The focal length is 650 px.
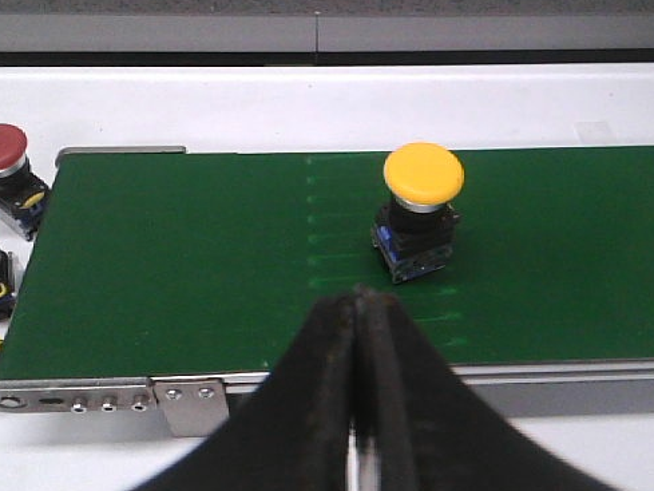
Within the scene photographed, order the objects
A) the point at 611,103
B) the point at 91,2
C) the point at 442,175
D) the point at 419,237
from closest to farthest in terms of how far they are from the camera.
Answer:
the point at 442,175
the point at 419,237
the point at 91,2
the point at 611,103

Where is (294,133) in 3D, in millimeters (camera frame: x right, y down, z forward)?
(-26, -90, 520)

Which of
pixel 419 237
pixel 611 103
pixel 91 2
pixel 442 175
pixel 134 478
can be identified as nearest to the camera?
pixel 442 175

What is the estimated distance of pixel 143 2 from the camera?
1.654 ft

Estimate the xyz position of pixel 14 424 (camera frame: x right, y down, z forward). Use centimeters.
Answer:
(-17.4, 9.9, 38.6)

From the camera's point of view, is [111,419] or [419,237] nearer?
[419,237]

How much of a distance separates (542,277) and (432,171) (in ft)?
0.325

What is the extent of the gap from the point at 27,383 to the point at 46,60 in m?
0.347

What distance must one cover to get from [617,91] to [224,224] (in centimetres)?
37.3

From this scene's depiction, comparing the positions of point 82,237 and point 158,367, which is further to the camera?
point 82,237

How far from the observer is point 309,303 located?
35.2 cm

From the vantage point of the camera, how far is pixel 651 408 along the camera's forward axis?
1.299ft

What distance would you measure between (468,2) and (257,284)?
0.999 feet

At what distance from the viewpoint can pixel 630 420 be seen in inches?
15.42

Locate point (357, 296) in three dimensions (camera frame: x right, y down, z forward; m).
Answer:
(0.005, 0.009, 0.114)

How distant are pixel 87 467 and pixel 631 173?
0.362 m

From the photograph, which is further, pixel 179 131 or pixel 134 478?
pixel 179 131

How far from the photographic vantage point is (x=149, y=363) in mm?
331

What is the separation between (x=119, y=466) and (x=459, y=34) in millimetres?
415

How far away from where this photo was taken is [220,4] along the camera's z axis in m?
0.509

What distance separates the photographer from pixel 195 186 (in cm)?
39.7

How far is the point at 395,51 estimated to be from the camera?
567 millimetres

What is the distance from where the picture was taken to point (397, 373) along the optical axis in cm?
8.7
